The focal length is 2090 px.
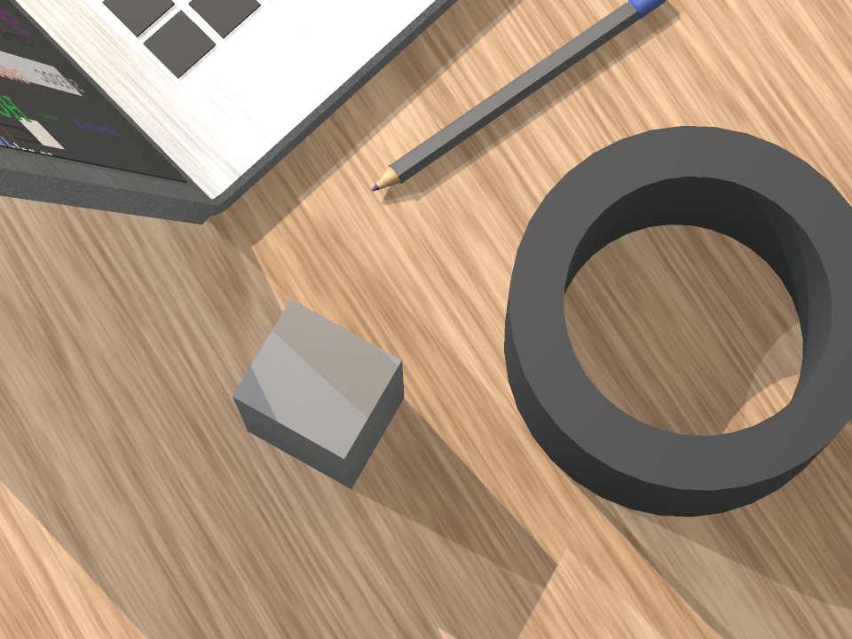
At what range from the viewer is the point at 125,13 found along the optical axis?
651mm

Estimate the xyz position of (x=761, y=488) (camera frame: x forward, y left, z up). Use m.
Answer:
(0.597, -0.096, -0.048)

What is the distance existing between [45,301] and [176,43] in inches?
3.53

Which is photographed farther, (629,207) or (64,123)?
(629,207)

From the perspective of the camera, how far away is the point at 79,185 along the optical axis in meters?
0.538

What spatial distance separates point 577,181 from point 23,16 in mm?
180

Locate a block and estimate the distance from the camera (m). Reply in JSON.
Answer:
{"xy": [320, 393], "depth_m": 0.584}

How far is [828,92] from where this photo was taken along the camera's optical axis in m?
0.659

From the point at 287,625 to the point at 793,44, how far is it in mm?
242

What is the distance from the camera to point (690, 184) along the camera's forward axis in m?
0.608

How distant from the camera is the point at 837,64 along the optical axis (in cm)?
66.1

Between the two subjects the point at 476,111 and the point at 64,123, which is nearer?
the point at 64,123

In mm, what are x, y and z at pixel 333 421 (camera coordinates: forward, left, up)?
(582, 26, -28)

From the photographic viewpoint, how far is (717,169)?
602 millimetres

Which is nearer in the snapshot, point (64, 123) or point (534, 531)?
point (64, 123)

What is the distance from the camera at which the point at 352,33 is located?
650 millimetres

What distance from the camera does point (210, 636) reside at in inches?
24.31
